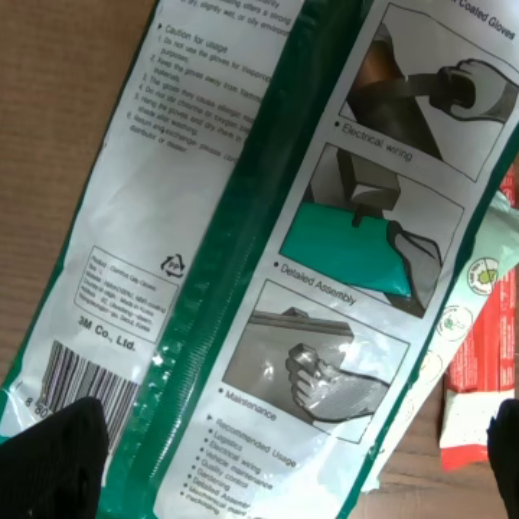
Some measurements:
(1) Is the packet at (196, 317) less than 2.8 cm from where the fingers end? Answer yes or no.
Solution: No.
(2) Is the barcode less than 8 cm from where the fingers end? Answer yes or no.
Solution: No.
